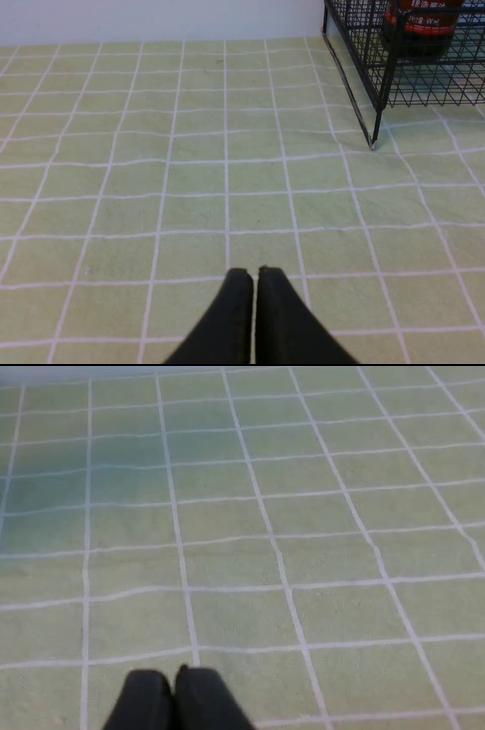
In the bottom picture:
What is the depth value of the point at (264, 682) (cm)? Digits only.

33.9

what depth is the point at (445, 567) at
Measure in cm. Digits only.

40.3

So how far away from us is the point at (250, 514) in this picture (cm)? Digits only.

43.7

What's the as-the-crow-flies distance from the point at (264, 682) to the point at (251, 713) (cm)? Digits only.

1.8

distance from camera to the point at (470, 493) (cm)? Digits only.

45.6

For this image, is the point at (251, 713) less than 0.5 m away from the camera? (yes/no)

Yes.

